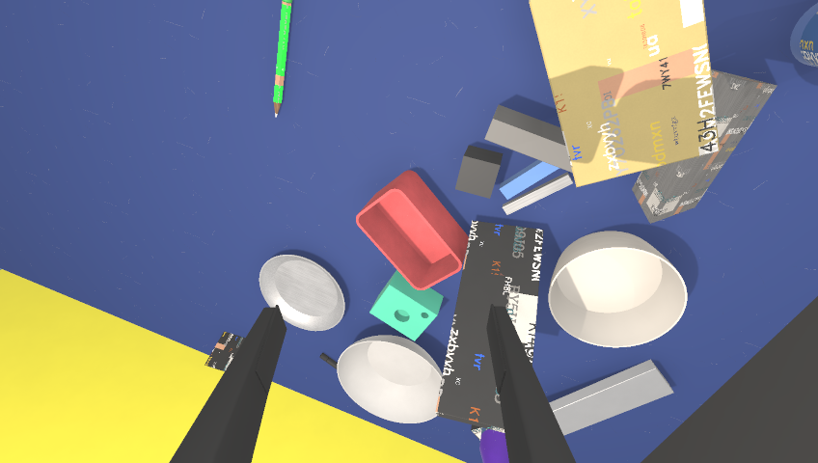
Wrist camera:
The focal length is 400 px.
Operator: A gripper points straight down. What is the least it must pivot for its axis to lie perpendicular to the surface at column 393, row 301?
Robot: approx. 0°
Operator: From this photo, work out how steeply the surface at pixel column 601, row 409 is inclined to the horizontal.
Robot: approx. 9°
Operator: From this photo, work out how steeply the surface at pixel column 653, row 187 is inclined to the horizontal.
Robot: approx. 90°
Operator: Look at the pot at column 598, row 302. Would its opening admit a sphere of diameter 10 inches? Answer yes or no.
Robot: no
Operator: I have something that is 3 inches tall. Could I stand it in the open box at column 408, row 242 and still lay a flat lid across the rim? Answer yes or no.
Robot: no
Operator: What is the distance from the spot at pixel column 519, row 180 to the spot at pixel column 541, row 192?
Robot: approx. 1 inch
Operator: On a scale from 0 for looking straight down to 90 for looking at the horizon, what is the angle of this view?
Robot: approx. 33°
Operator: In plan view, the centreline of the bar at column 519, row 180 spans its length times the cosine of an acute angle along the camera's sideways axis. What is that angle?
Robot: approx. 41°
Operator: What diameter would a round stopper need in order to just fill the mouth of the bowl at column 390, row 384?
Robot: approx. 7 inches
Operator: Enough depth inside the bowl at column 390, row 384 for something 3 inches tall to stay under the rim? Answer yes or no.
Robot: no
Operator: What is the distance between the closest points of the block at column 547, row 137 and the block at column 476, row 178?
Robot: approx. 1 inch
